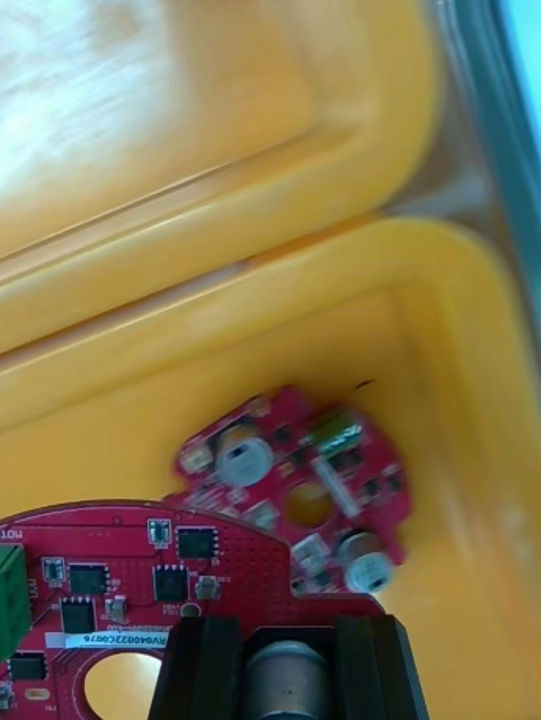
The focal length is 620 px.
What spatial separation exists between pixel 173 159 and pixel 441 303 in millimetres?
98

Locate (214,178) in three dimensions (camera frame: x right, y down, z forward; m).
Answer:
(-0.018, -0.057, 0.194)

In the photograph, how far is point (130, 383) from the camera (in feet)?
0.71

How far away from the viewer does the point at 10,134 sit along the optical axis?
0.628ft

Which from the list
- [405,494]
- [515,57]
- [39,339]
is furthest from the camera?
[405,494]

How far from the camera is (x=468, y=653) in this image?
0.26m

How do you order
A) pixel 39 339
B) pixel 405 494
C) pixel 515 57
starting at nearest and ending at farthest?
pixel 515 57 → pixel 39 339 → pixel 405 494

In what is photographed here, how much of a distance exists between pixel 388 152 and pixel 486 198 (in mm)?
38

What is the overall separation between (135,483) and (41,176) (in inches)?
4.39

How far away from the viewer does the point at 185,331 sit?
0.20m

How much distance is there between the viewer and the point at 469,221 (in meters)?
0.20

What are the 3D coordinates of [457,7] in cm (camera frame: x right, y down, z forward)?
(5.5, -10.3, 17.5)

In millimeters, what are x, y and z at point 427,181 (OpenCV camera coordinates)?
(51, -58, 196)

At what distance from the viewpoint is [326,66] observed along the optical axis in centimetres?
18.2

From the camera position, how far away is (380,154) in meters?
0.19

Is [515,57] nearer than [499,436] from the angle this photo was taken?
Yes

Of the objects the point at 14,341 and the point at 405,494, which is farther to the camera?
the point at 405,494

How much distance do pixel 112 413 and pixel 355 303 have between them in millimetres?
94

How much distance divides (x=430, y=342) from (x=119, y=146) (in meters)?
0.12

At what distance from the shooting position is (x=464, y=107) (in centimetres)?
18.7

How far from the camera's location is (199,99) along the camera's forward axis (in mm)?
187

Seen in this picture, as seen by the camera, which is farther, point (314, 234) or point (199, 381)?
point (199, 381)

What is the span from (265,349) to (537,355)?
94 millimetres
